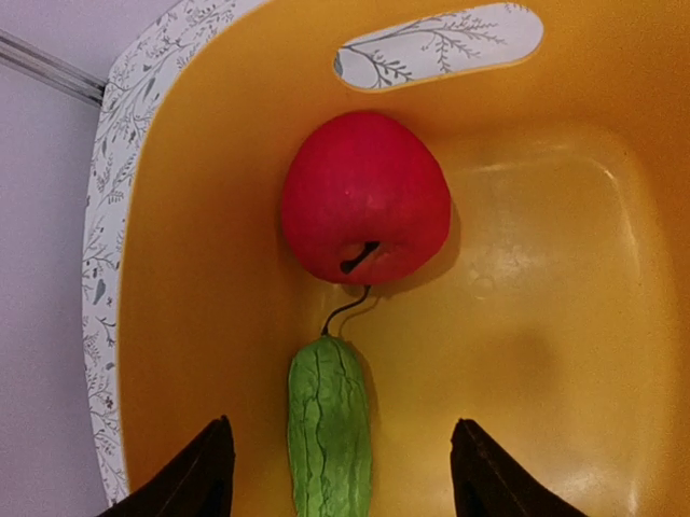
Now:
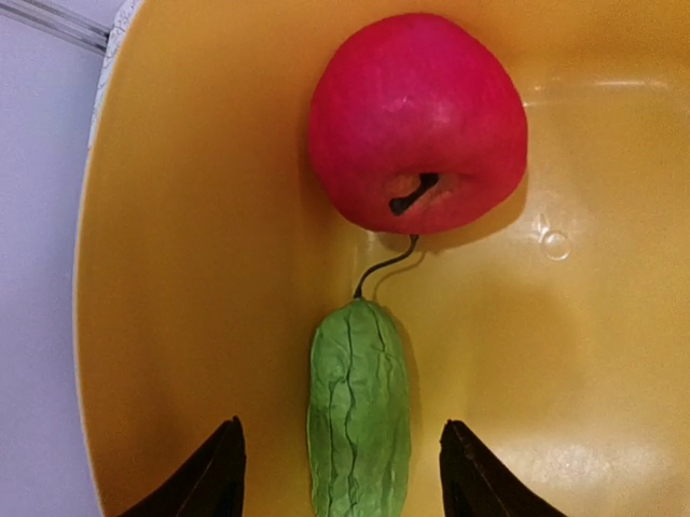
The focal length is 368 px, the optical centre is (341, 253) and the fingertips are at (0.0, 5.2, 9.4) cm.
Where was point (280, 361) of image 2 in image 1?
[265, 384]
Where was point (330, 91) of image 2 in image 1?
[295, 180]
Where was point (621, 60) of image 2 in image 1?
[540, 129]
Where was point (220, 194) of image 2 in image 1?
[217, 258]
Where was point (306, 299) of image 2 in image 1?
[283, 336]
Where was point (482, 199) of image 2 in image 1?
[413, 258]
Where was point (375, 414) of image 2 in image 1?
[339, 425]
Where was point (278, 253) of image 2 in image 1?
[261, 301]
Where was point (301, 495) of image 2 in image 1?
[285, 497]
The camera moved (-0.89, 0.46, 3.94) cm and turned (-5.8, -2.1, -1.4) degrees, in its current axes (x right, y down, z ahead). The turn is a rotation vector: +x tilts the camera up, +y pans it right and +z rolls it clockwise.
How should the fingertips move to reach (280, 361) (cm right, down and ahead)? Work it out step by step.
In image 1: (265, 384)
Lens distortion: too large to triangulate
Estimated depth ≈ 12.9 cm
Right of the camera = (x - centre x) · depth / focal length = (280 - 341) · 12.9 / 368 = -2.1 cm
Down from the camera = (y - centre y) · depth / focal length = (361 - 253) · 12.9 / 368 = 3.8 cm
Offset = (right, down, depth) - fingertips = (-2.1, 3.8, 12.9) - (0.0, 5.2, 9.4) = (-2.1, -1.4, 3.5) cm
Would the fingertips close on that exact spot? no
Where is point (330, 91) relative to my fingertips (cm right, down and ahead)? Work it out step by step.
In image 1: (295, 180)
Lens distortion: too large to triangulate
Estimated depth ≈ 10.2 cm
Right of the camera ≈ -0.3 cm
Down from the camera ≈ -4.8 cm
Offset = (right, down, depth) - fingertips = (-0.3, -4.8, 10.2) - (0.0, 5.2, 9.4) = (-0.3, -10.0, 0.8) cm
Would the fingertips close on that exact spot? no
